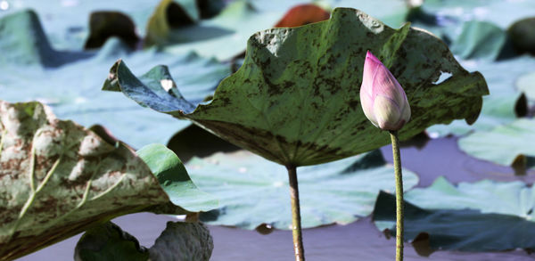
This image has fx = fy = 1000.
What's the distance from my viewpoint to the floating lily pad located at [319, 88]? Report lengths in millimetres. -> 1392 mm
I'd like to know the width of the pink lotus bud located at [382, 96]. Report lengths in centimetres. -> 5.0 cm
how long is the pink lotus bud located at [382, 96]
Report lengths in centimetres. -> 9.5 cm
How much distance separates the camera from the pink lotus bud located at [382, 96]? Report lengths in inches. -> 45.4 in
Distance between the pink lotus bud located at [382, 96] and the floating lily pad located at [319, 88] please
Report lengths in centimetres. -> 24.7 cm
